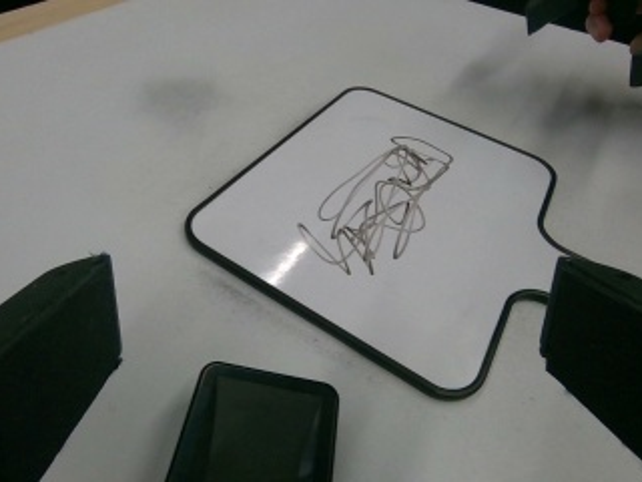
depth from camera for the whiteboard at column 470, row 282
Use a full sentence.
The distance between the lens and the whiteboard at column 470, row 282 is 226 mm.
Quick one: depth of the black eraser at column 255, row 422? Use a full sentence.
From the look of it, the black eraser at column 255, row 422 is 138 mm from the camera.
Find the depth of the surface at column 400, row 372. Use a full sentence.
The camera sees the surface at column 400, row 372 at a depth of 186 mm.
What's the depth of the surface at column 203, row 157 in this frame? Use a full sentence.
The distance between the camera and the surface at column 203, row 157 comes out to 267 mm.
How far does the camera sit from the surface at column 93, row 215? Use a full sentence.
The camera sees the surface at column 93, row 215 at a depth of 222 mm.
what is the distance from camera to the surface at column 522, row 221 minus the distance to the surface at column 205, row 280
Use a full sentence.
The additional distance from the camera to the surface at column 522, row 221, beyond the surface at column 205, row 280, is 58 mm.
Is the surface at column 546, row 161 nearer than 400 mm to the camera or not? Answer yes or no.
yes
